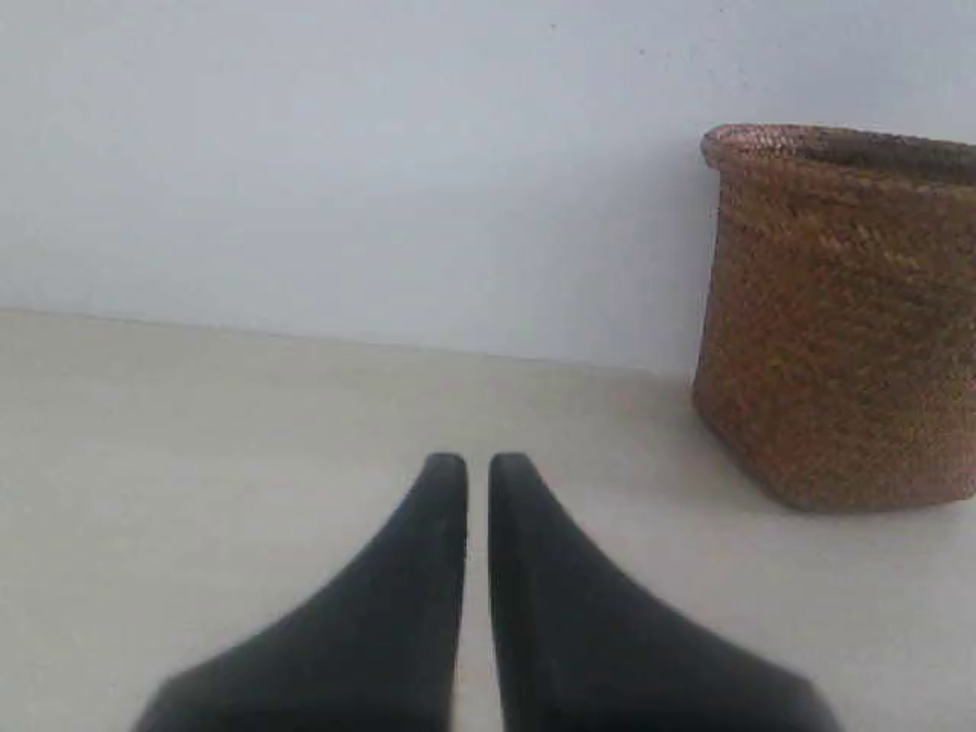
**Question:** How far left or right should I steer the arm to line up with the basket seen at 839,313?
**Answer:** 20.6 cm to the right.

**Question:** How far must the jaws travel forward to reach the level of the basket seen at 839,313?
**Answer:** 31.9 cm.

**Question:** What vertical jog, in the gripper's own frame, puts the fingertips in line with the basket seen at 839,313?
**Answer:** 7.4 cm down.

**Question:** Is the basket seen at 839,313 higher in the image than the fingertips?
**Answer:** Yes.

